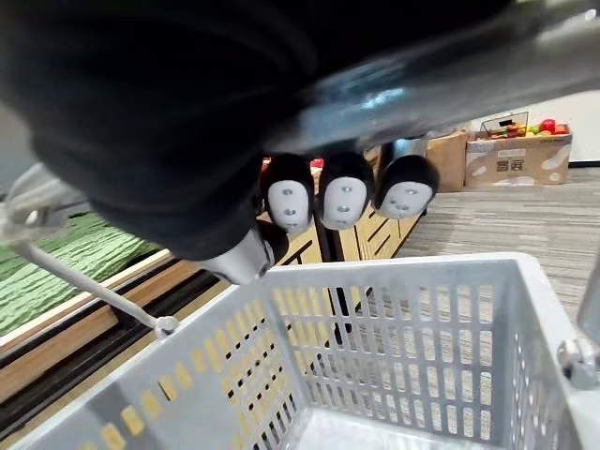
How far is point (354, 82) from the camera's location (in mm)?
61

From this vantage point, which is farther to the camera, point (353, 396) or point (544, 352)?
point (353, 396)

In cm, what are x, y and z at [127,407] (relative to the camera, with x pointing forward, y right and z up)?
(19.9, -11.6, -12.1)

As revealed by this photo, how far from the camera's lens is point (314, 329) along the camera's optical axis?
312 millimetres

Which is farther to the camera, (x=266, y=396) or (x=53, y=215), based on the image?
(x=266, y=396)

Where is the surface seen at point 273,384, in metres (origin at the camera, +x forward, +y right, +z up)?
(0.315, -0.021, -0.165)

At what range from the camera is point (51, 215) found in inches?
5.38

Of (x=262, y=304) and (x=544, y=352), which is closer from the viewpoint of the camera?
(x=544, y=352)

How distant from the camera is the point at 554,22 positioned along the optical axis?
0.153 ft

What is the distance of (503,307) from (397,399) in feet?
0.466

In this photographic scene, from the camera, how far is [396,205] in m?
0.098

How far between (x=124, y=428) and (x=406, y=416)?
259mm

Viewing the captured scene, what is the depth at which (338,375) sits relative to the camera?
12.46 inches

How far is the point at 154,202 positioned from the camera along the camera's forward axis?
2.39 inches

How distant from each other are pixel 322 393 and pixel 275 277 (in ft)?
0.511

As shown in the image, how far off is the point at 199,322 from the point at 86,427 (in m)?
0.098

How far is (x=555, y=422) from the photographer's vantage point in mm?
108
